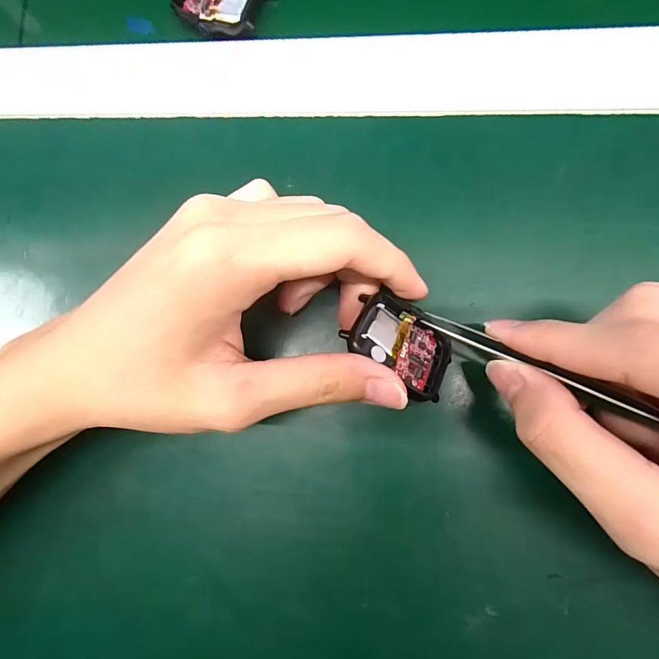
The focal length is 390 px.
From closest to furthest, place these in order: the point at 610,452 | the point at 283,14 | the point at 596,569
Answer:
the point at 610,452, the point at 596,569, the point at 283,14

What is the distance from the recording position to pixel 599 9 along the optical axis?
81.5 cm

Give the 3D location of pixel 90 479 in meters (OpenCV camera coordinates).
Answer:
(-0.118, 0.074, 0.188)

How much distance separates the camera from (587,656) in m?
0.164

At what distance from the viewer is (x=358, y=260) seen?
144 millimetres

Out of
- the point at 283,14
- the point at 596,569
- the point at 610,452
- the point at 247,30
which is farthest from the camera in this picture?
the point at 283,14

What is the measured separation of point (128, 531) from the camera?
0.188 metres

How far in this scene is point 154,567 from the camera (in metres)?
0.184

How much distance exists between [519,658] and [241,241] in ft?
0.666

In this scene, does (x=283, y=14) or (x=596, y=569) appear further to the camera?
(x=283, y=14)

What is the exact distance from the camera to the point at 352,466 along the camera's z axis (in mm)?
183

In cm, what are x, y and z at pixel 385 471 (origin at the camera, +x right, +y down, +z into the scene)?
(2.5, 6.6, 18.2)

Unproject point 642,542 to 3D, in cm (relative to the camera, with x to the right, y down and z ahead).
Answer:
(9.1, 6.2, 11.6)

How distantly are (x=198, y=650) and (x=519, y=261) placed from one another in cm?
23.3

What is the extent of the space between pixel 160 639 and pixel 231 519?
66mm

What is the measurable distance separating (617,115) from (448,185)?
0.080m

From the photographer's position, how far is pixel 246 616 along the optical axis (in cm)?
17.5

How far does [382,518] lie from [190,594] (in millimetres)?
98

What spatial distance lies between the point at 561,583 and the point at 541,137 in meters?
0.199

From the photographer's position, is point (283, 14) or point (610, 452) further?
point (283, 14)

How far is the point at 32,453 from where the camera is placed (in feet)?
0.515

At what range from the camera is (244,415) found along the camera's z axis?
140 millimetres

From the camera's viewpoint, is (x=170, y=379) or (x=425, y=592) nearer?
(x=170, y=379)
